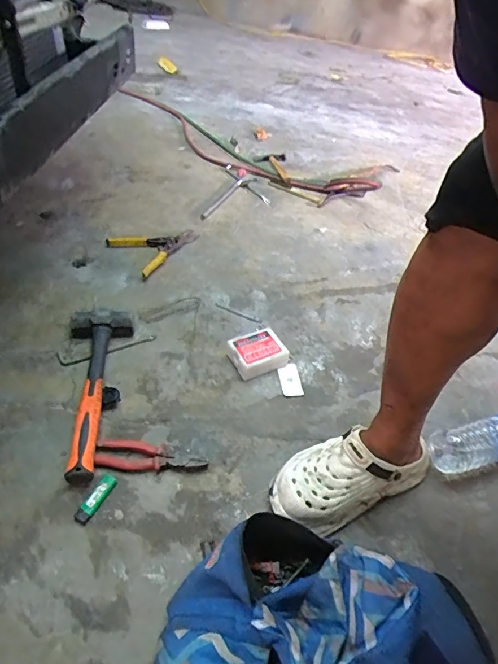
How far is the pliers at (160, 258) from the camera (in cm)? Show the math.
Edge pixels: (105, 245), (197, 237)
Physical size across the view ≈ 24.6 cm
Apparent size = sqrt((197 - 105)^2 + (245 - 237)^2) = 92 px
Focal length ≈ 440 px
Distance = focal length * physical size / apparent size = 440 * 24.6 / 92 = 117.7 cm
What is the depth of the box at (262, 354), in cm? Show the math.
Edge pixels: (232, 363), (282, 343)
Physical size across the view ≈ 11.4 cm
Apparent size = sqrt((282 - 232)^2 + (363 - 343)^2) = 54 px
Distance = focal length * physical size / apparent size = 440 * 11.4 / 54 = 92.9 cm
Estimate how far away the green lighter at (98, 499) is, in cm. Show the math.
Edge pixels: (112, 475), (78, 522)
Physical size across the view ≈ 9.3 cm
Apparent size = sqrt((112 - 78)^2 + (522 - 475)^2) = 58 px
Distance = focal length * physical size / apparent size = 440 * 9.3 / 58 = 70.6 cm
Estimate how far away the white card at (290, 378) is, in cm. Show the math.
Edge pixels: (288, 363), (297, 397)
Physical size across the view ≈ 7.2 cm
Apparent size = sqrt((297 - 288)^2 + (397 - 363)^2) = 35 px
Distance = focal length * physical size / apparent size = 440 * 7.2 / 35 = 90.5 cm
